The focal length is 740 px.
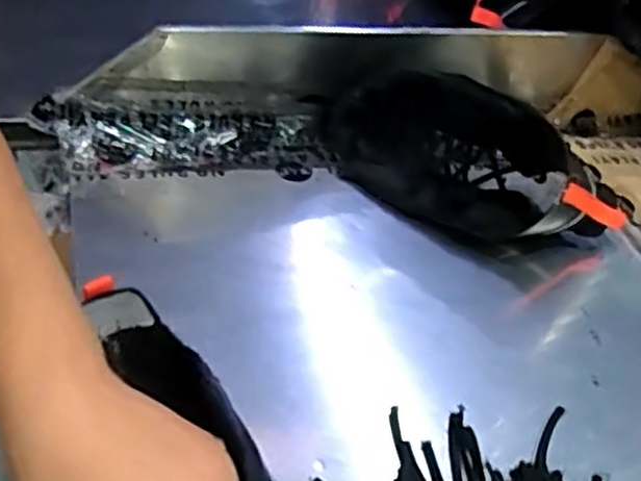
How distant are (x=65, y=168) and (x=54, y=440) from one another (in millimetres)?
388

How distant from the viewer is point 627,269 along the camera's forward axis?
24.39 inches

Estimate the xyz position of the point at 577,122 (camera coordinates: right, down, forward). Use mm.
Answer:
(267, -123, 777)

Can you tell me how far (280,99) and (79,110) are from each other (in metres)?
0.178

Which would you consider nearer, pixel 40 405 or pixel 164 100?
pixel 40 405

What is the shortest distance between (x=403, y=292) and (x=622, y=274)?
193 mm

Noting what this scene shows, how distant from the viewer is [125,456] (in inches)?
11.08

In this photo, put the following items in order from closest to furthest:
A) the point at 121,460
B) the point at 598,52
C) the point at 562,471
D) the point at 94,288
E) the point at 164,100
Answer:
the point at 121,460
the point at 94,288
the point at 562,471
the point at 164,100
the point at 598,52

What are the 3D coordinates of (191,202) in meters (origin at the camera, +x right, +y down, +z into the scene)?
(-0.107, -0.032, 0.610)

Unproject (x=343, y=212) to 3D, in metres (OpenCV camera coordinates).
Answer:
(0.020, -0.023, 0.623)

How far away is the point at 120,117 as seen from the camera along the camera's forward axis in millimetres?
642

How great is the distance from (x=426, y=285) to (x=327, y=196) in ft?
0.397

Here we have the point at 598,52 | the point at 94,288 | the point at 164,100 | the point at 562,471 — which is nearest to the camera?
the point at 94,288

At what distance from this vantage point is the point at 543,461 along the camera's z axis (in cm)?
46.4

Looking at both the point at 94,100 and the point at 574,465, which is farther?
the point at 94,100

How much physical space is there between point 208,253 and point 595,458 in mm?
311

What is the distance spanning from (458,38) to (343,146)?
140mm

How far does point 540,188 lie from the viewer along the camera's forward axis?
678mm

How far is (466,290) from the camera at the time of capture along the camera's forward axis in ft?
1.882

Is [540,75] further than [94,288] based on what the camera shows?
Yes

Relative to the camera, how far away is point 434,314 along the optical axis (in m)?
0.552

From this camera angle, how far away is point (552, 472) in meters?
0.455

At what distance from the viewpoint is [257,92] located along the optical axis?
2.199ft
